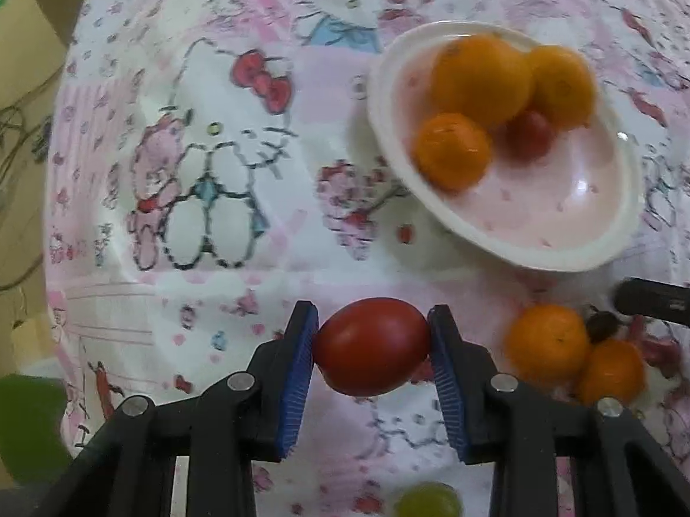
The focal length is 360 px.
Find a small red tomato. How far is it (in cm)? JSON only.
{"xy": [370, 347], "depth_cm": 10.4}
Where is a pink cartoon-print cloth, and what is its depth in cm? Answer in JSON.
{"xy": [219, 180], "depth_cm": 16.4}
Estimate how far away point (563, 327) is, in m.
0.158
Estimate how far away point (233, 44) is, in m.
0.196
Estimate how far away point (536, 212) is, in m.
0.211
